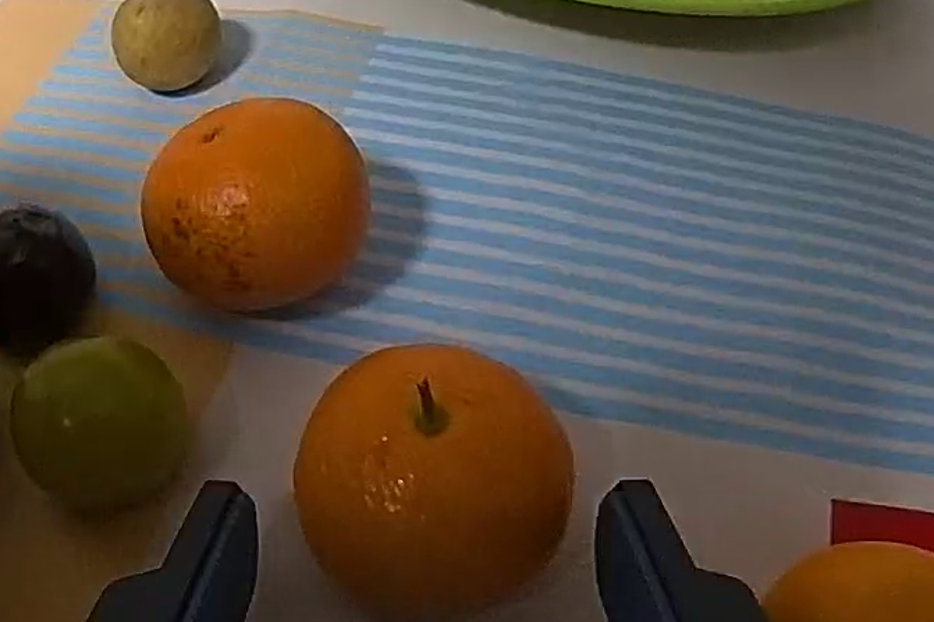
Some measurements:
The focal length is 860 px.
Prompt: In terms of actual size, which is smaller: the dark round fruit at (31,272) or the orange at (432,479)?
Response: The dark round fruit.

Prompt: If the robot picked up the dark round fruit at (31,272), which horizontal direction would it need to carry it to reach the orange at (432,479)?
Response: Right.

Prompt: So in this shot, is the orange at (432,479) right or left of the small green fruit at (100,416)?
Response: Right.

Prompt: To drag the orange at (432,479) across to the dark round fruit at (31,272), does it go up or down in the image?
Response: Up.

